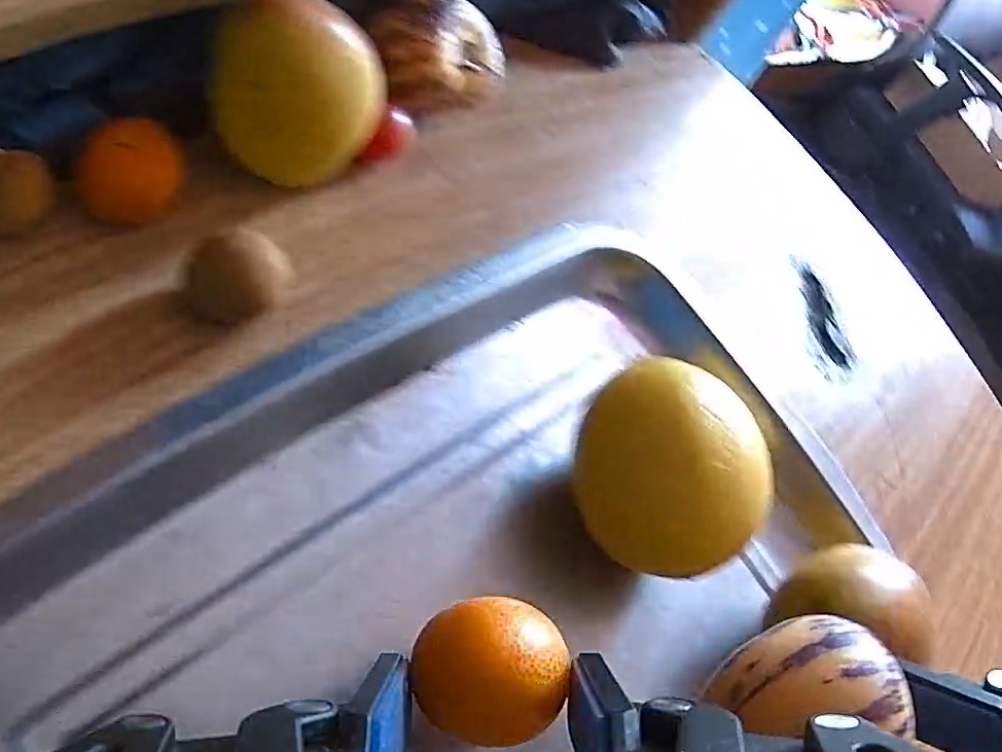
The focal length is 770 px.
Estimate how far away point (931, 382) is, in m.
0.342
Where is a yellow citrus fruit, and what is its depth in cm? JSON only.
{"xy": [674, 475], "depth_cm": 19.0}
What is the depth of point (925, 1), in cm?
164.9
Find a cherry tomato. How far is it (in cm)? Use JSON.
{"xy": [393, 136], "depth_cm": 24.2}
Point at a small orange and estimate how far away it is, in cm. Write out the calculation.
Pixel: (491, 660)
Edge pixels: (489, 597), (489, 746)
Size in pixels = 746 - 597 = 149 px
Physical size ~ 3.0 cm
Distance from the camera = focal length * physical size / size in pixels = 770 * 3.0 / 149 = 15.5 cm
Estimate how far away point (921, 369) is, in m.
0.342
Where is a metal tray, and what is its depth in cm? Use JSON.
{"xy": [234, 559], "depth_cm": 18.1}
